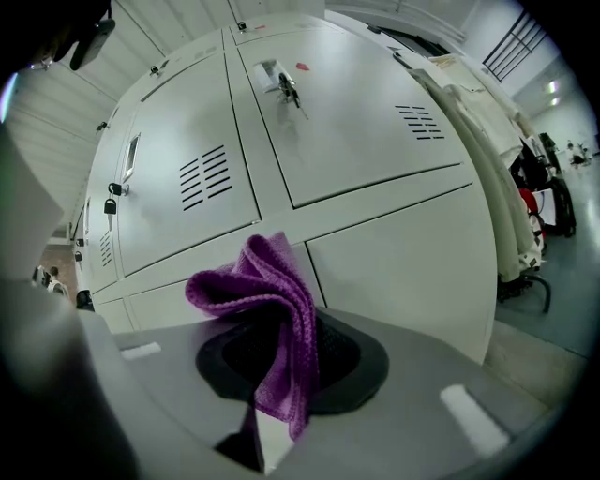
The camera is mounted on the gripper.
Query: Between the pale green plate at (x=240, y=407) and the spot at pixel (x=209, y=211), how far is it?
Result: Not in view.
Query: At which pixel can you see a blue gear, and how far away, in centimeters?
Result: Not visible.
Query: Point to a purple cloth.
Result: (x=267, y=299)
